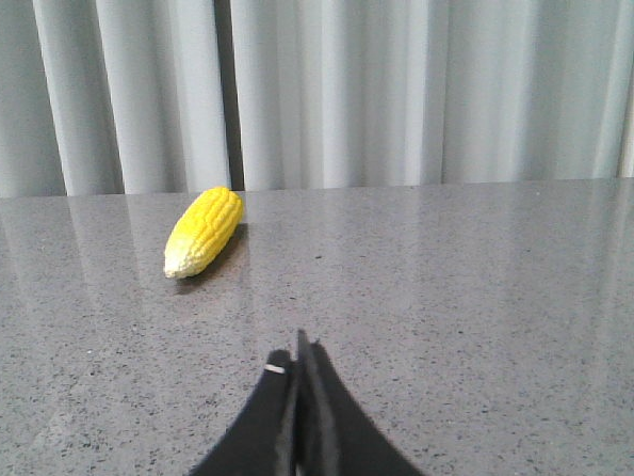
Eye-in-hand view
Align with the corn @ (201, 232): left or right?

left

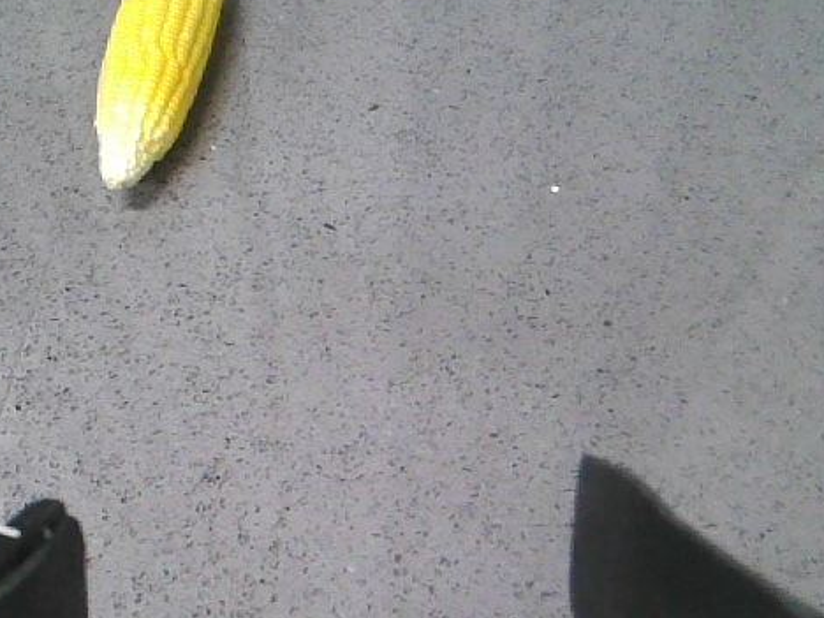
Align with the corn @ (159, 43): left or right?

left

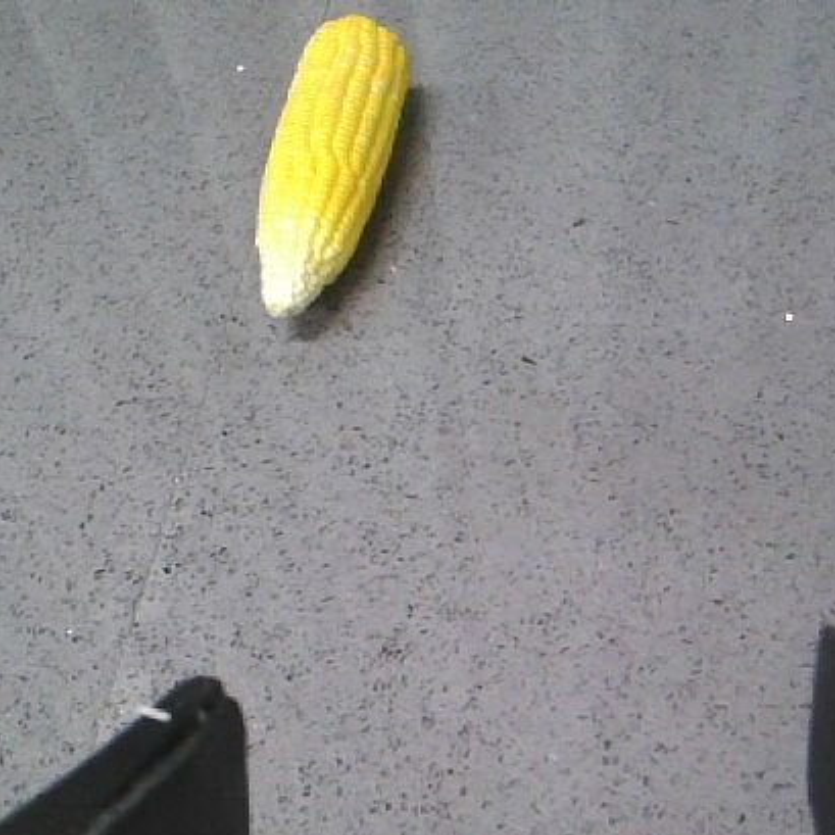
Align with the corn @ (337, 127): left or right?

left

